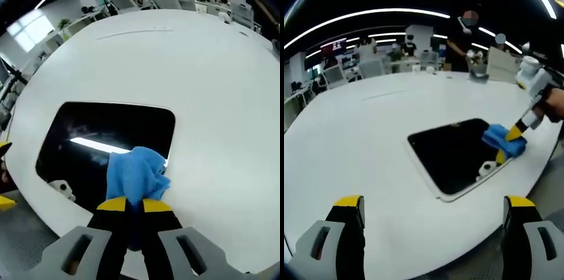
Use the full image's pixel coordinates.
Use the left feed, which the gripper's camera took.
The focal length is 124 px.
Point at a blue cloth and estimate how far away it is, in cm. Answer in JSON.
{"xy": [136, 174], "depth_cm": 10.6}
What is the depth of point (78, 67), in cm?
29.1
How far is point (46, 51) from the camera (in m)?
2.630
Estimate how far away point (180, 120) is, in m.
0.152
